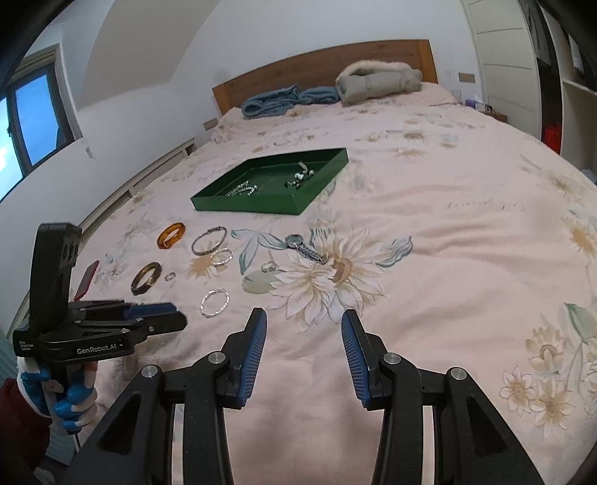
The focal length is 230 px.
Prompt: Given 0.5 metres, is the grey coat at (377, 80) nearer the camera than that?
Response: No.

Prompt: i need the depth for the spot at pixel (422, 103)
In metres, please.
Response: Close to 0.943 metres.

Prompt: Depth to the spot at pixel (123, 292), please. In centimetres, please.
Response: Roughly 34.4 centimetres from the viewpoint.

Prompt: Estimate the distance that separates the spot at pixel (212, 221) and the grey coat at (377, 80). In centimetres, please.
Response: Roughly 128.0 centimetres.

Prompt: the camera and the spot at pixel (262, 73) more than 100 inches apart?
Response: No.

